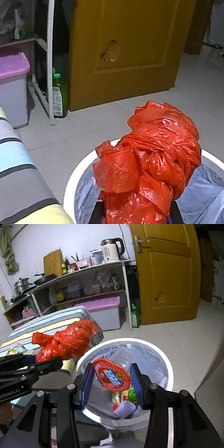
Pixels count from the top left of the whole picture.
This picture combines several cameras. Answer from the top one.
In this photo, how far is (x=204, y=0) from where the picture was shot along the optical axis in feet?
7.858

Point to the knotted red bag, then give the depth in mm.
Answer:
(143, 193), 96 mm

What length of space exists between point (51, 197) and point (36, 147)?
0.859 meters

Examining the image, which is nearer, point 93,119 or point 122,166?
point 122,166

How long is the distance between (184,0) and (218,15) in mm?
1921

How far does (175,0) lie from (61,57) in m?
0.757

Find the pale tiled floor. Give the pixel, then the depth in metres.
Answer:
[107,123], 1.194 metres

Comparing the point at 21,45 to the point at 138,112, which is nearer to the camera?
the point at 138,112

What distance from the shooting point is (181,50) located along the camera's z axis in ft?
4.913

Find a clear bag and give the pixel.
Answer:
(215, 201)

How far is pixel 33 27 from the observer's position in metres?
1.158

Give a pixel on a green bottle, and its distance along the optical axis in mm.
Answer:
[59, 94], 1099 mm

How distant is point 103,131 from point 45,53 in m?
0.532

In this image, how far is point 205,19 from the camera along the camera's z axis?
101.26 inches

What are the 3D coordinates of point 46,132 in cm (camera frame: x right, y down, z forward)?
(-32.8, 9.5, 107.9)

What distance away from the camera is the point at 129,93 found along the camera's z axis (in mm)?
1423

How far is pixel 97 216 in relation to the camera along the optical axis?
9.2 centimetres

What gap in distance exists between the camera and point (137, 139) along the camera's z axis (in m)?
0.120

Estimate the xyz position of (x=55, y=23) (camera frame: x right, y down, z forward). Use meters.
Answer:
(-0.318, -0.494, 1.127)

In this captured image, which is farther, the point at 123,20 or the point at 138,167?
the point at 123,20

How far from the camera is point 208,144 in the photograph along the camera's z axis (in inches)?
44.76
